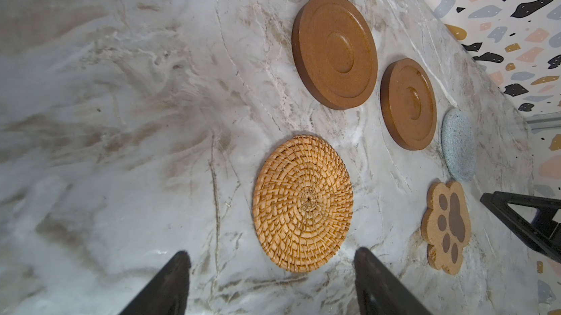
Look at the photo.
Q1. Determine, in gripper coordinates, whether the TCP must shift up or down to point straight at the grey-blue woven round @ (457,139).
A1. Down

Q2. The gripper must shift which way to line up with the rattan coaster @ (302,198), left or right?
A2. Right

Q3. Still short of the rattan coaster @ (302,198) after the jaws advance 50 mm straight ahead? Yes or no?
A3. Yes

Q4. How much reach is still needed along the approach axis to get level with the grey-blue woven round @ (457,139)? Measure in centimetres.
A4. 24.2 cm

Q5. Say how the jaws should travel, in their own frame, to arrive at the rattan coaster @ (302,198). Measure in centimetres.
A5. Right 2.7 cm, down 4.4 cm, forward 8.4 cm

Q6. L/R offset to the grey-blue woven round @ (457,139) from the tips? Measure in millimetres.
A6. Right 285 mm

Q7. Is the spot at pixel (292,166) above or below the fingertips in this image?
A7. Above

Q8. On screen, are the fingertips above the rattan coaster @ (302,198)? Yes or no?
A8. No

